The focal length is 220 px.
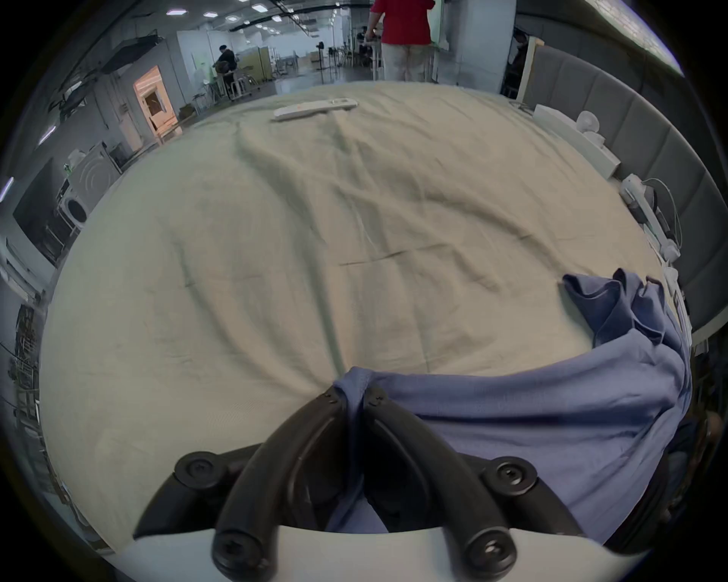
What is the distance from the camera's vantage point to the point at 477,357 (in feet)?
0.334

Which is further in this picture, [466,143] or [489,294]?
[466,143]

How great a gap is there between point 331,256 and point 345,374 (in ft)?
0.236

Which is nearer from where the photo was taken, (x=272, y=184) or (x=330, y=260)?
(x=330, y=260)

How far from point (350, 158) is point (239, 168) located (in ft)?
0.442

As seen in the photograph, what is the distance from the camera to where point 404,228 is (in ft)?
0.471

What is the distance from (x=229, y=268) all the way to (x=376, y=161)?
0.166 meters

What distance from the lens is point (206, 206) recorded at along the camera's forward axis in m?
0.171

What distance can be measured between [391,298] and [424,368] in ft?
0.139

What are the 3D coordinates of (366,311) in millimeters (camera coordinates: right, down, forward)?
(1, 11, 116)

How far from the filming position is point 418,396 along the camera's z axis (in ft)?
0.326

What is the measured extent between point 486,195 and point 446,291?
11.8cm

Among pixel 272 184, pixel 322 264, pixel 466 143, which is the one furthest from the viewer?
pixel 466 143

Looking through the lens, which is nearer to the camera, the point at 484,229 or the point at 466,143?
the point at 484,229

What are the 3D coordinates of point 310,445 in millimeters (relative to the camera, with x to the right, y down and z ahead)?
(-18, 53, 61)

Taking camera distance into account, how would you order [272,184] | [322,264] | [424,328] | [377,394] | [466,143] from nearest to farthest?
1. [377,394]
2. [424,328]
3. [322,264]
4. [272,184]
5. [466,143]

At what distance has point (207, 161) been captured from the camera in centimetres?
23.1

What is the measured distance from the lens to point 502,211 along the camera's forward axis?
0.155 meters

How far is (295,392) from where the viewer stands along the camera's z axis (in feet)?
0.316

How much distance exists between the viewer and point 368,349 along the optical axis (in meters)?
0.106

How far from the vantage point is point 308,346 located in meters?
0.107

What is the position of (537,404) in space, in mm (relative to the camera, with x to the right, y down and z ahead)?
(98, 63, 84)

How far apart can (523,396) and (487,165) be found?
0.235 meters
